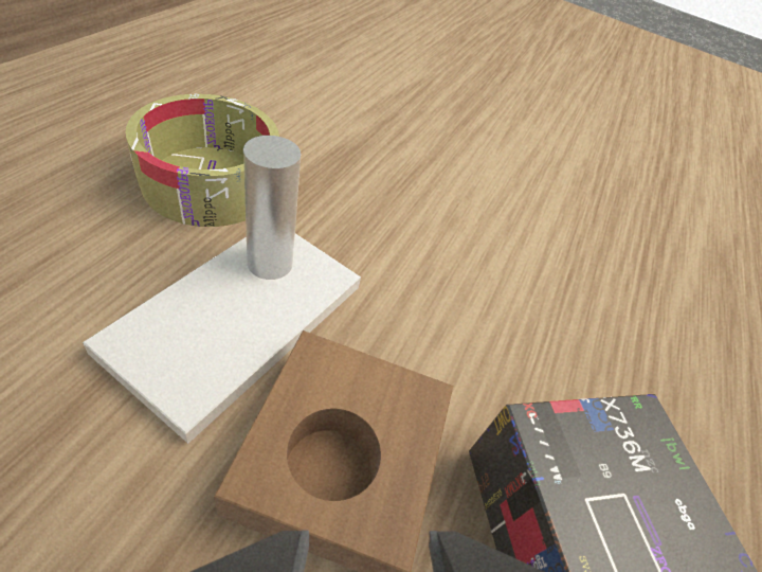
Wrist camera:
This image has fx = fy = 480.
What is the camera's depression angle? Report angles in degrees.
48
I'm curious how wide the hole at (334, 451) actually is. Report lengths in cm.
3.3
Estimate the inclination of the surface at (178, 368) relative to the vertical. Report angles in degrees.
90
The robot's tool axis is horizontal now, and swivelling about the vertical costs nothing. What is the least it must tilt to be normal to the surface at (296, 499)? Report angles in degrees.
90
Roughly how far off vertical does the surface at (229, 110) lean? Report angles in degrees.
0
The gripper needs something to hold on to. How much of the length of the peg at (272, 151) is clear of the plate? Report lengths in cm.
6.4
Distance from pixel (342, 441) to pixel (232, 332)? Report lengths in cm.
6.5
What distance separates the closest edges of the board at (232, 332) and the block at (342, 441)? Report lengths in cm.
0.5
